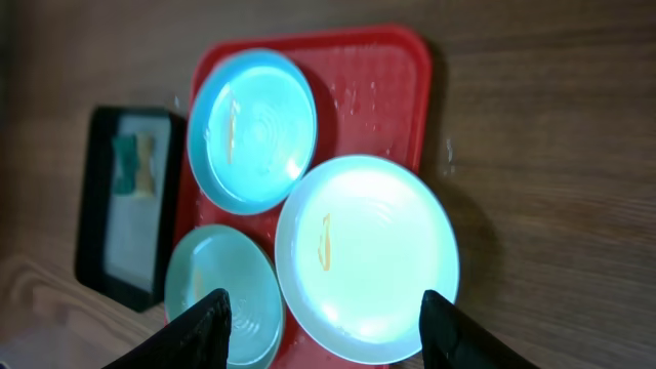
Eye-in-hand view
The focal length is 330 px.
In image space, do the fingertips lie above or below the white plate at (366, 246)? Below
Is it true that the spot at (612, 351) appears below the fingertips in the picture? Yes
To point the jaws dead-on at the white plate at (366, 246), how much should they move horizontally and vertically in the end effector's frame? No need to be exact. Right: 4cm, down: 12cm
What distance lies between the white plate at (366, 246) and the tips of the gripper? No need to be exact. Approx. 23cm
